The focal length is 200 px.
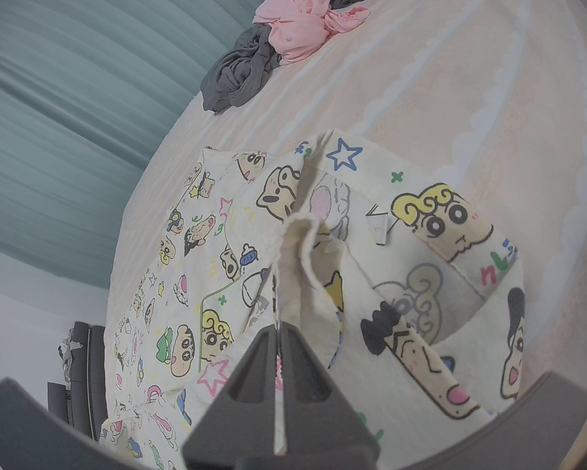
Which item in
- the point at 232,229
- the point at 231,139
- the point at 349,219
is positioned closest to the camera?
the point at 349,219

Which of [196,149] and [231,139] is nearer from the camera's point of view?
[231,139]

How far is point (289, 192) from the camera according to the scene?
13.5 centimetres

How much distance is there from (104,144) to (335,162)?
5.549 feet

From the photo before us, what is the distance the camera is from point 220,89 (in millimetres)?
295

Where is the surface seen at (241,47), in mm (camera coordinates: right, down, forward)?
(-89, -350, 263)

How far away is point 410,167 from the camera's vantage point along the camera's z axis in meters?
0.099

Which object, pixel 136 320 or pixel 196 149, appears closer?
pixel 136 320

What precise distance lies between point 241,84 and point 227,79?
0.028m

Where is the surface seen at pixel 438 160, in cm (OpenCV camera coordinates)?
(8.7, -4.2, 9.7)

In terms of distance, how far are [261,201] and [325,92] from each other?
0.141m

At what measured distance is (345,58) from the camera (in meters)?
0.177

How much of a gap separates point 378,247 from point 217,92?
1.291 feet

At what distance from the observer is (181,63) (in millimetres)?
891

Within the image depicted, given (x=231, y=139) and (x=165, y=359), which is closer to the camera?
(x=165, y=359)

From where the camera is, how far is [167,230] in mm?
259

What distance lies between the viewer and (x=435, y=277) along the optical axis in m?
0.080

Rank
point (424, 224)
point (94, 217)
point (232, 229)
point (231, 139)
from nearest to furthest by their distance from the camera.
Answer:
point (424, 224)
point (232, 229)
point (231, 139)
point (94, 217)

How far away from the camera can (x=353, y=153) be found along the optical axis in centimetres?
12.3

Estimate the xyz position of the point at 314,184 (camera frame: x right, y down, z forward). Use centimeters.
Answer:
(1.6, -3.7, 14.3)

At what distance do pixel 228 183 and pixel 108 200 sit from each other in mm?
1767

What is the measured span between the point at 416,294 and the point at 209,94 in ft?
1.476

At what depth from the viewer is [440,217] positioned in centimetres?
8.4
